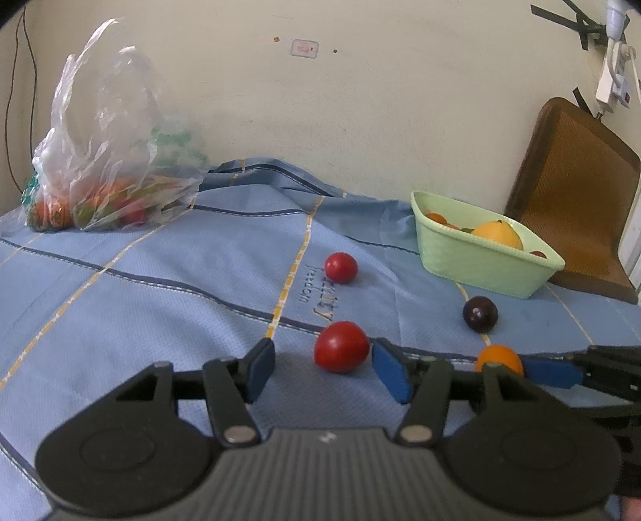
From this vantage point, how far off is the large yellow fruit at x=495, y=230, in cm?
Estimated at 26.5 cm.
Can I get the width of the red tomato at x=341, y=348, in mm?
29 mm, roughly.
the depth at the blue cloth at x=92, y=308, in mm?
Close to 161 mm.
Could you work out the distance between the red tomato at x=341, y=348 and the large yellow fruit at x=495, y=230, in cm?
That's roughly 21.4 cm.
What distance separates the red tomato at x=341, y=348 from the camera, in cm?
The camera is 15.1 cm from the red tomato at x=341, y=348.
